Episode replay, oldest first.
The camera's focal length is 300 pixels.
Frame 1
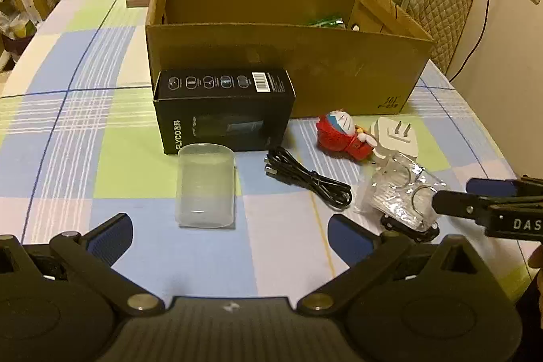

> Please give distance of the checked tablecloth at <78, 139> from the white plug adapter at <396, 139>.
I'd say 371 millimetres.
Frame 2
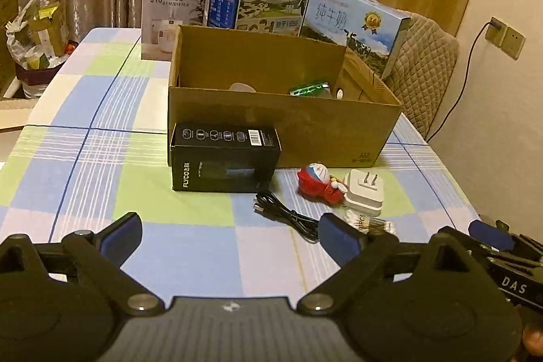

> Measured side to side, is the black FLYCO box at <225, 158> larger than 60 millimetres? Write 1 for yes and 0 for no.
1
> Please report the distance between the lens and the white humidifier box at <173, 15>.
It's 573 millimetres away.
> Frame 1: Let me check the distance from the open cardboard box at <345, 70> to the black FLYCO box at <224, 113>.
approx 147 millimetres
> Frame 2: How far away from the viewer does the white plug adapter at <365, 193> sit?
Somewhere near 382 millimetres.
